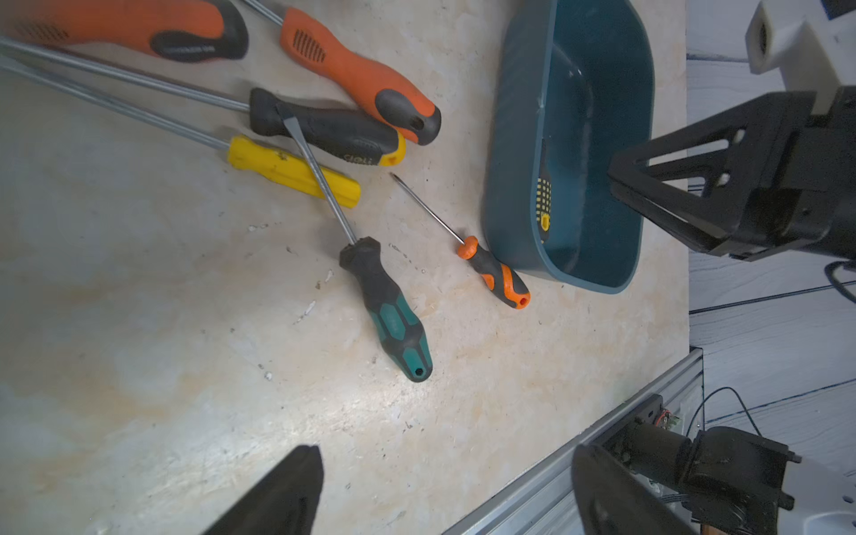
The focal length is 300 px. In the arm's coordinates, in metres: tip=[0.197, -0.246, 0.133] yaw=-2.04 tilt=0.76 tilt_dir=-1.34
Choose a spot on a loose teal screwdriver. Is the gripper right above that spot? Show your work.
Loose teal screwdriver: pixel (389, 305)
Spot straight below the gripper: (328, 365)
Error right in the picture ≈ 0.030 m
Error up in the picture ≈ 0.036 m
Picture right, in the arm's axes = (cos(yaw), sin(yaw)) = (cos(-2.04), sin(-2.04)) = (-0.452, -0.892)
Picture up, in the arm's axes = (-sin(yaw), cos(yaw)) = (0.892, -0.452)
Move = error right * picture right + error up * picture up = 0.030 * (-0.452, -0.892) + 0.036 * (0.892, -0.452) = (0.019, -0.043) m
Goal = tip + move = (0.197, -0.246) + (0.019, -0.043) = (0.216, -0.289) m
Length of the move = sqrt(0.019^2 + (-0.043)^2) = 0.047 m
Lined up (within 0.02 m)? 0.047 >= 0.02, so no
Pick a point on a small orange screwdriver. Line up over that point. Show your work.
Small orange screwdriver: pixel (497, 274)
Spot straight below the gripper: (328, 365)
Error right in the picture ≈ 0.127 m
Error up in the picture ≈ 0.054 m
Picture right, in the arm's axes = (cos(yaw), sin(yaw)) = (cos(-2.04), sin(-2.04)) = (-0.452, -0.892)
Picture up, in the arm's axes = (-sin(yaw), cos(yaw)) = (0.892, -0.452)
Move = error right * picture right + error up * picture up = 0.127 * (-0.452, -0.892) + 0.054 * (0.892, -0.452) = (-0.009, -0.138) m
Goal = tip + move = (0.197, -0.246) + (-0.009, -0.138) = (0.188, -0.384) m
Length of the move = sqrt((-0.009)^2 + (-0.138)^2) = 0.138 m
Lined up before the move (within 0.02 m)? 0.138 >= 0.02, so no
